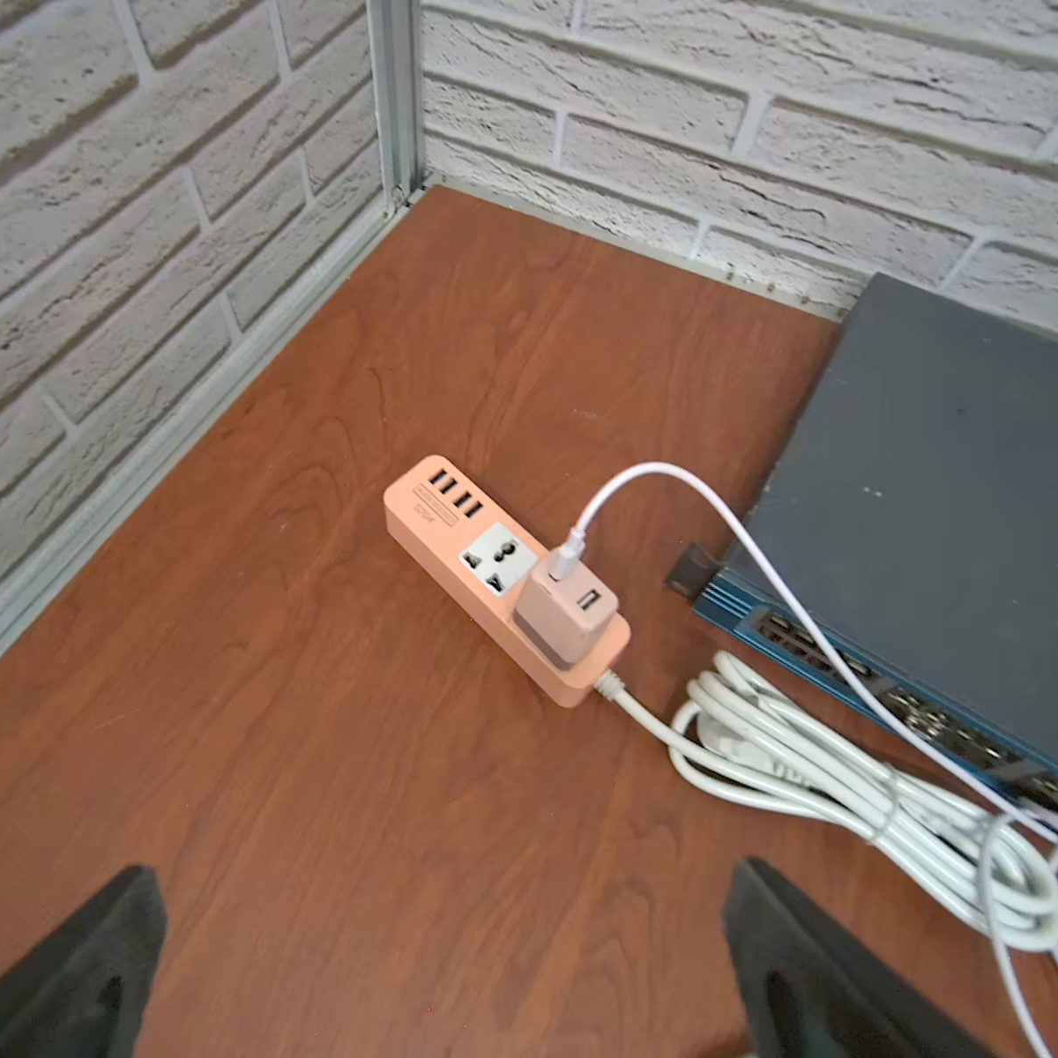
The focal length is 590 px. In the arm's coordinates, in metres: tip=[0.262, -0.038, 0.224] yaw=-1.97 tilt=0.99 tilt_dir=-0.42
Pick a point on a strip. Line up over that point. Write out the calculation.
Strip: at (490, 564)
Where the gripper would land: (440, 903)
Offset right in the image ≈ 0.027 m
Offset up in the image ≈ 0.154 m
Image right, in the arm's axes = (cos(yaw), sin(yaw)) = (cos(-1.97), sin(-1.97)) = (-0.389, -0.921)
Image up, in the arm's axes = (-sin(yaw), cos(yaw)) = (0.921, -0.389)
Move = offset right × image right + offset up × image up = 0.027 × (-0.389, -0.921) + 0.154 × (0.921, -0.389) = (0.131, -0.085) m
Target = tip + move = (0.262, -0.038) + (0.131, -0.085) = (0.393, -0.123) m
Distance to move = √(0.131² + (-0.085)²) = 0.156 m
Already lined up (within 0.02 m)? 0.156 ≥ 0.02, so no
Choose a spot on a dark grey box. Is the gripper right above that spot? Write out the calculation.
Dark grey box: at (1045, 568)
Where the gripper would land: (440, 903)
Offset right in the image ≈ 0.323 m
Offset up in the image ≈ 0.144 m
Image right, in the arm's axes = (cos(yaw), sin(yaw)) = (cos(-1.97), sin(-1.97)) = (-0.389, -0.921)
Image up, in the arm's axes = (-sin(yaw), cos(yaw)) = (0.921, -0.389)
Move = offset right × image right + offset up × image up = 0.323 × (-0.389, -0.921) + 0.144 × (0.921, -0.389) = (0.007, -0.353) m
Target = tip + move = (0.262, -0.038) + (0.007, -0.353) = (0.269, -0.391) m
Distance to move = √(0.007² + (-0.353)²) = 0.353 m
Lined up (within 0.02 m)? 0.353 ≥ 0.02, so no
